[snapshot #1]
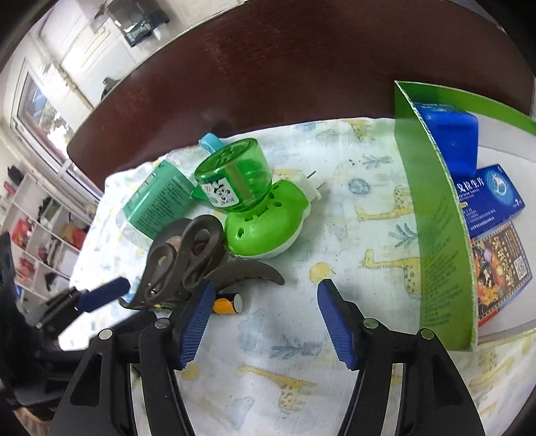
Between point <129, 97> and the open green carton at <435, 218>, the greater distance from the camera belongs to point <129, 97>.
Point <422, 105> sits 12.8cm from the camera.
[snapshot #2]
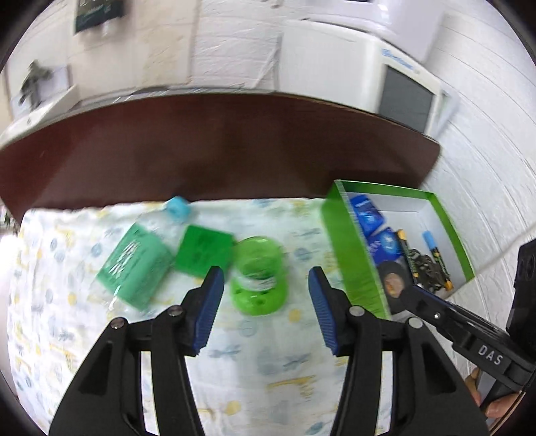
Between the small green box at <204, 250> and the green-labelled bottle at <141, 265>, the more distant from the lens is the small green box.
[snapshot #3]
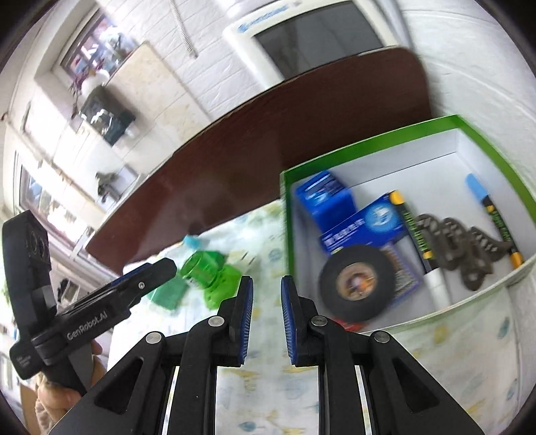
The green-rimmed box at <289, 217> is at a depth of 22.7cm.
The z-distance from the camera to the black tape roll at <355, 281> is 16.7cm.
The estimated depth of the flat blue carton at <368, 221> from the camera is 21.2cm.
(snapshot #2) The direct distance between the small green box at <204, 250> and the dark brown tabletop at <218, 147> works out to 11.3cm.
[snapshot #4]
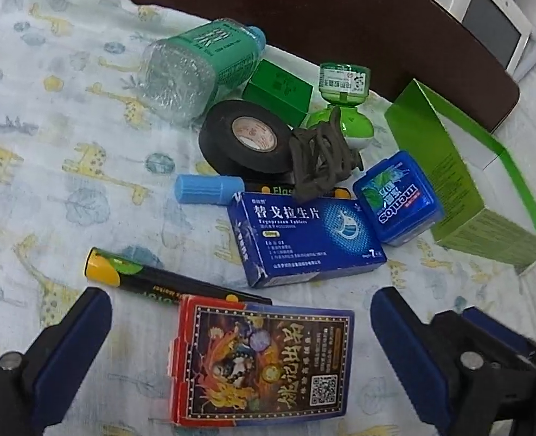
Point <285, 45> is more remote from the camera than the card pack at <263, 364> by 19.1cm.
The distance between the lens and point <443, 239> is 30.0cm.
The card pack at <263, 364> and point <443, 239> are 24.4cm apart.
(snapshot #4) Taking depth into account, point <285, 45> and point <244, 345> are 31.1cm apart.
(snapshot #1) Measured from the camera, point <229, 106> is 19.7cm away.
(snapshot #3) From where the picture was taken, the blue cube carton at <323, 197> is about 21.8cm away.
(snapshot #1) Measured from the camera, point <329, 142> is 19.6cm away.
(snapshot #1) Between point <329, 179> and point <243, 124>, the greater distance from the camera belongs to point <243, 124>.
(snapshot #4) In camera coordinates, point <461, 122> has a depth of 42.9cm.
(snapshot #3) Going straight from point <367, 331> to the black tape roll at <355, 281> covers 5.4cm.
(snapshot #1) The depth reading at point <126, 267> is 22.1cm.
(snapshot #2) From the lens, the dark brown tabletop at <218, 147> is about 20.4cm away.
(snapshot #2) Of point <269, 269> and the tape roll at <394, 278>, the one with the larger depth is the tape roll at <394, 278>.
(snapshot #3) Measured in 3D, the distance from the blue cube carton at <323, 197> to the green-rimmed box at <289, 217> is 4.3cm.
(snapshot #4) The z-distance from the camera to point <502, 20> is 35.9cm.
